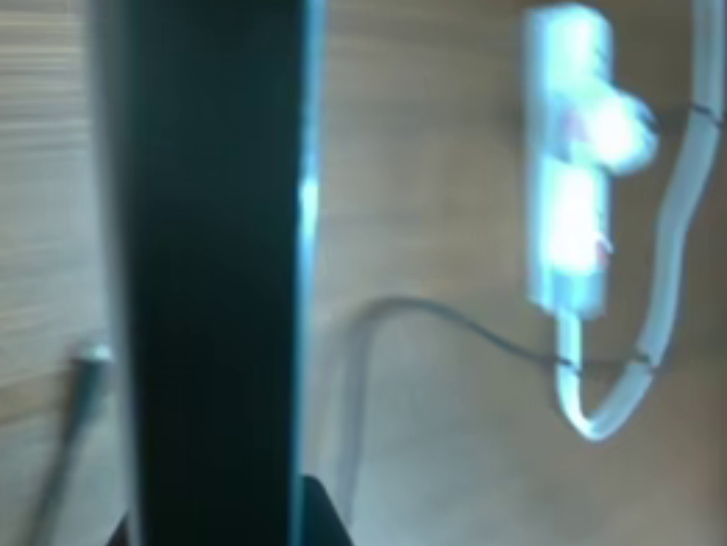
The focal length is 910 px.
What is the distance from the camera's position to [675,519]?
864mm

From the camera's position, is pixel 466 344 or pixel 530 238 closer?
pixel 466 344

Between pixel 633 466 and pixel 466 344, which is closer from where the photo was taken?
pixel 466 344

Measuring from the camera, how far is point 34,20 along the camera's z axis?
0.33m

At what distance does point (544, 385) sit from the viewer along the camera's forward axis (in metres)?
0.66

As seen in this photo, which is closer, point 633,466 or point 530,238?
point 530,238

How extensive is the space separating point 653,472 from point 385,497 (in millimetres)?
372

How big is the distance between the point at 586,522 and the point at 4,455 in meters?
0.51

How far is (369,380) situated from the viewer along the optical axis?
506 mm

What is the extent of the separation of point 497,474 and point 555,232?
166 millimetres

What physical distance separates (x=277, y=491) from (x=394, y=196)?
457mm

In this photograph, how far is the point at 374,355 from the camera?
20.01 inches

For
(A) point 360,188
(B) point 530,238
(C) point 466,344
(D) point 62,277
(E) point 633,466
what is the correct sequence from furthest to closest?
(E) point 633,466 → (B) point 530,238 → (C) point 466,344 → (A) point 360,188 → (D) point 62,277

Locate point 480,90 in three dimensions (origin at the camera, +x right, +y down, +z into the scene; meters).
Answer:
(0.071, -0.114, 0.568)

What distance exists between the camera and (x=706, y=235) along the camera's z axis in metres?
0.88

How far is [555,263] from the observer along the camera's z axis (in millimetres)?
638

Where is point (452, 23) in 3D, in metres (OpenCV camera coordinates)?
(0.051, -0.149, 0.539)

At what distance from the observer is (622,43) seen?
0.71 meters

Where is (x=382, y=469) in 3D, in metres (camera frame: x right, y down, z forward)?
(0.008, 0.109, 0.524)

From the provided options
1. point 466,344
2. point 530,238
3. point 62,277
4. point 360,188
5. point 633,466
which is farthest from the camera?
point 633,466

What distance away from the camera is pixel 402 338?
52.7 centimetres

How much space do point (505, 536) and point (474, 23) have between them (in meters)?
0.34
